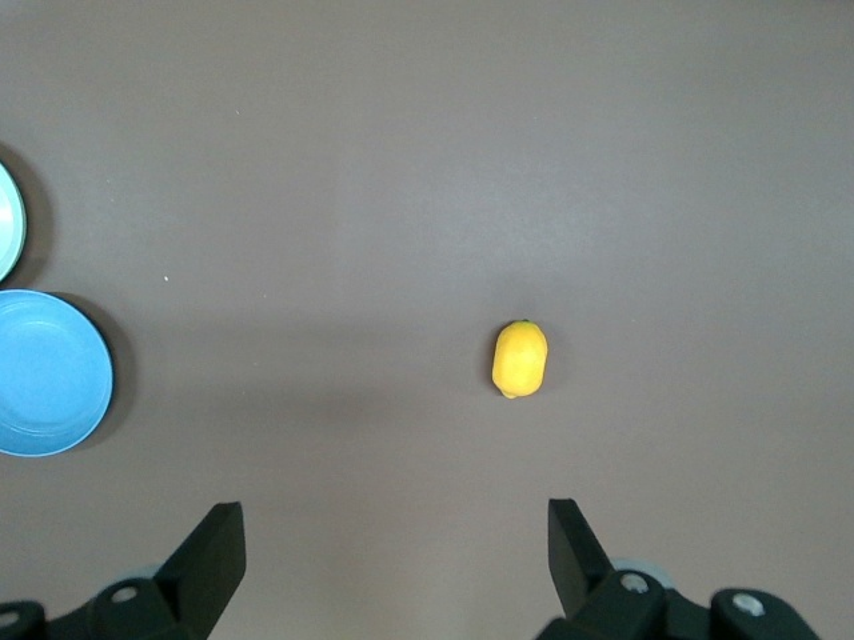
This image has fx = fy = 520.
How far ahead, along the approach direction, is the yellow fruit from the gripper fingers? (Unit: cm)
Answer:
About 40.5 centimetres.
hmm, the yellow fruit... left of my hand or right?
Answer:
Right.
